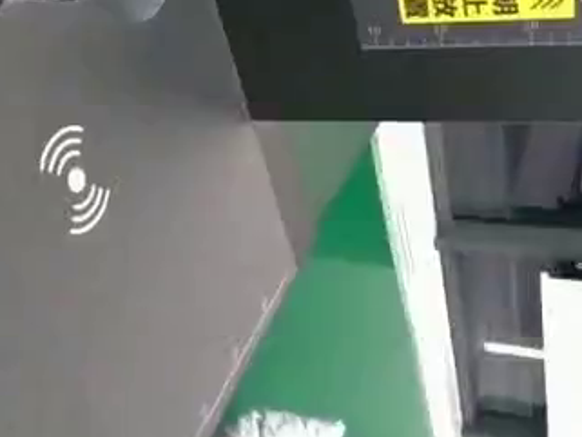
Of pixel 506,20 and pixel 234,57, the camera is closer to pixel 506,20.
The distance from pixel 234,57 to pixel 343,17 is 8.8 centimetres.
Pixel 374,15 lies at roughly 45.9 centimetres from the camera.
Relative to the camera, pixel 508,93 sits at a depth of 46.0 centimetres.
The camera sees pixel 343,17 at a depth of 46.8 centimetres.
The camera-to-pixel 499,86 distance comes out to 45.8 centimetres.
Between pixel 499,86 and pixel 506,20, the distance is 4.2 centimetres.
